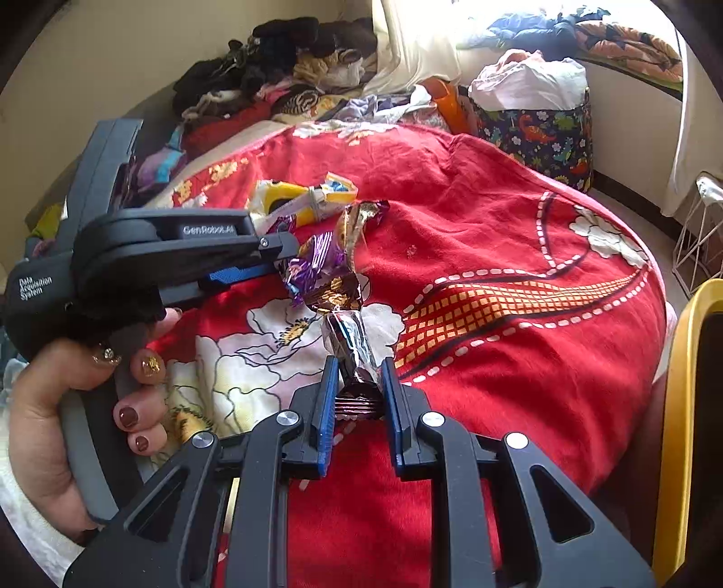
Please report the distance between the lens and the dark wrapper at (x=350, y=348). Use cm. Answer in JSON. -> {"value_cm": 12.0}
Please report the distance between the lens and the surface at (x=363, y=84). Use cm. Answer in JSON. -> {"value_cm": 126.8}
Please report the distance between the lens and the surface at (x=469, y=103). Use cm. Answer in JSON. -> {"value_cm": 116.6}
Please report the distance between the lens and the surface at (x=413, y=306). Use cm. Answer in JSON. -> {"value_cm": 16.1}
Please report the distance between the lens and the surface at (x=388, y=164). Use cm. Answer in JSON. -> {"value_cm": 26.9}
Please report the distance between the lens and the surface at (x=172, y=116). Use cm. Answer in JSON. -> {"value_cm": 122.5}
